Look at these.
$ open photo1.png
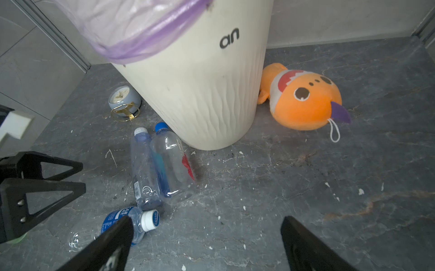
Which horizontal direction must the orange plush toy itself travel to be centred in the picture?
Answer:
left
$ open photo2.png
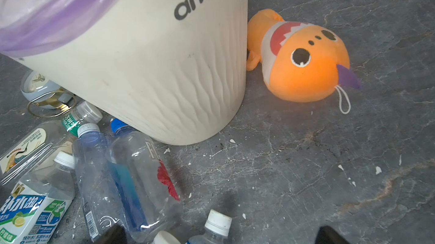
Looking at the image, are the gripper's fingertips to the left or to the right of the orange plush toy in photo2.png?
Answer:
left
